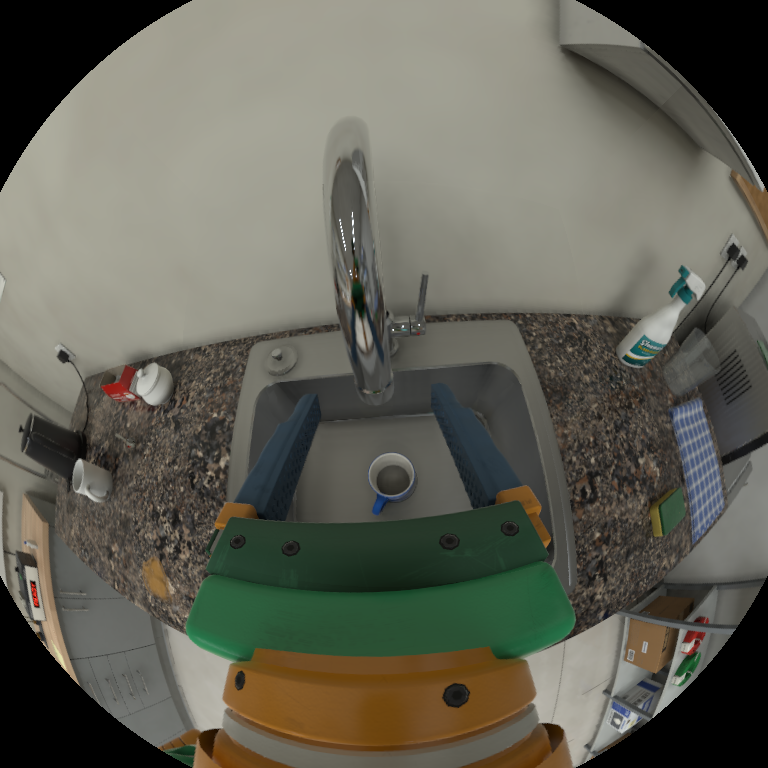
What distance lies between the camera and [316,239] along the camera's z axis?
326mm

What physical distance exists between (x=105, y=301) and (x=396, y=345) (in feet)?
2.179

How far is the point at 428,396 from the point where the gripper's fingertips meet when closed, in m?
0.351

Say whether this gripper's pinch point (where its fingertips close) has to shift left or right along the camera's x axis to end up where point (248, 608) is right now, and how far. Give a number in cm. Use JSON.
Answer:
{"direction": "left", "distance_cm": 2.1}

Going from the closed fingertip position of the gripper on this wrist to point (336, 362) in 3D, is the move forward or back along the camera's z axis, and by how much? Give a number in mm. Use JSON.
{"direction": "forward", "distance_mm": 274}

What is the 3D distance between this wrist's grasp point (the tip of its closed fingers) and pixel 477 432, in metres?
0.078

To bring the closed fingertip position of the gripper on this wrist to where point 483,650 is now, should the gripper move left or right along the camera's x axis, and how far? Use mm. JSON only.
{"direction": "right", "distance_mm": 22}

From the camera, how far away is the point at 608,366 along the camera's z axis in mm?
401

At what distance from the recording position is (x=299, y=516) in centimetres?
47.3

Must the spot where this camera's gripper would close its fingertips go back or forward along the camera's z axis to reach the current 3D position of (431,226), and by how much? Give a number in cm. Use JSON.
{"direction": "forward", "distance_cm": 15.0}

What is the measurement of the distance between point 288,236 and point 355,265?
30.5 cm

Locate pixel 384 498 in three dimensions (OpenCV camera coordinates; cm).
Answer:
(0.1, 19.4, 41.0)

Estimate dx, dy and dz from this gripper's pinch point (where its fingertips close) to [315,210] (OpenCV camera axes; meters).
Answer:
(-0.086, -0.243, 0.117)

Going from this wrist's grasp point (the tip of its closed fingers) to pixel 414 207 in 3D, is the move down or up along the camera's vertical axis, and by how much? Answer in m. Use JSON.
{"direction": "up", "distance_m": 0.249}

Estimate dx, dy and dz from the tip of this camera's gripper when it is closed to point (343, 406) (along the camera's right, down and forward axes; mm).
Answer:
(-77, 35, 354)

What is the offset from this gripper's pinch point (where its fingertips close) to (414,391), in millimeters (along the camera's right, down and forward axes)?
(64, 4, 319)

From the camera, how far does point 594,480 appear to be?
304 mm

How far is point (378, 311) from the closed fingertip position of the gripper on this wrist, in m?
0.072

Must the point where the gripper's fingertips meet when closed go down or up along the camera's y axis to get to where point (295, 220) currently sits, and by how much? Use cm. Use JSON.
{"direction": "up", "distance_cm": 23.7}

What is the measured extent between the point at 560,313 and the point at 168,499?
899 mm
